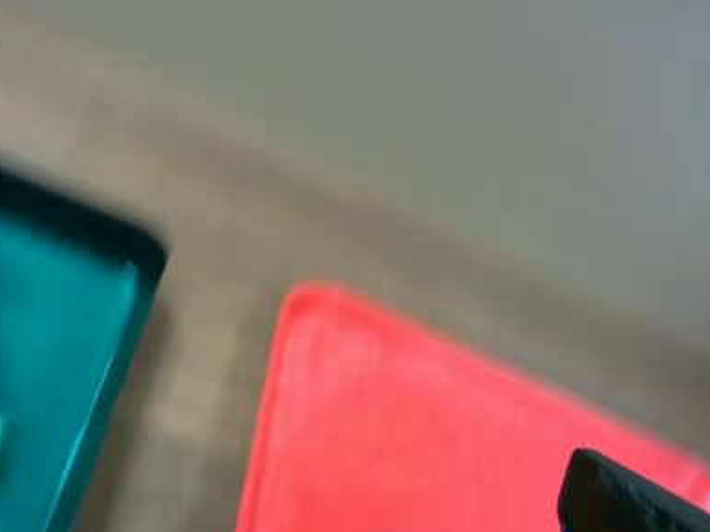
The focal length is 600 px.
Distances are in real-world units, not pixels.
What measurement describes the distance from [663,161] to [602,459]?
22.90 inches

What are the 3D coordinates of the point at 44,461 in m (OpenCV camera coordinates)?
(-0.136, 0.086, 0.242)

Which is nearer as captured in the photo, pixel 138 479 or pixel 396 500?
pixel 138 479

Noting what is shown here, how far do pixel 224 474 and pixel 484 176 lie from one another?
0.42 metres

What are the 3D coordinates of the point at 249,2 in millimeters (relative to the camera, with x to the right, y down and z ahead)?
(-91, -228, 508)

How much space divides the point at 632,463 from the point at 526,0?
38.0cm

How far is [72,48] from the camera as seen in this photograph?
0.53 meters

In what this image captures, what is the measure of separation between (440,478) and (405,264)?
0.23 m

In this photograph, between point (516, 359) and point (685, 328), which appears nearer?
point (516, 359)

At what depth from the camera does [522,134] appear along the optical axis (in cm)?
58.5

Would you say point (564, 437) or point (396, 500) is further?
point (564, 437)

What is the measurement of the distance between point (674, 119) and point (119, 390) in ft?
1.75

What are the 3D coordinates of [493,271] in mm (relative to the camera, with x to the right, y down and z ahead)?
(139, 6, 641)

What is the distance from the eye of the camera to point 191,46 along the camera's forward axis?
0.53 m

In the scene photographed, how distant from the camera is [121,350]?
0.30 metres

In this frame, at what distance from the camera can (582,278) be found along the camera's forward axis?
2.259 feet

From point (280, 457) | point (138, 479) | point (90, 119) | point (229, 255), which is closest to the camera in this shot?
point (138, 479)

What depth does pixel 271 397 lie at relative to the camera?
34.3 centimetres

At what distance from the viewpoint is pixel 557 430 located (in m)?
0.48

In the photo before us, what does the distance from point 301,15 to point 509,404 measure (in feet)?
1.20

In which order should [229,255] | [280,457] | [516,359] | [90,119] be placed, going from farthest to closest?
[516,359] → [90,119] → [229,255] → [280,457]

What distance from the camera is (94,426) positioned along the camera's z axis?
0.858ft

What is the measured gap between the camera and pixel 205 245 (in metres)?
0.42
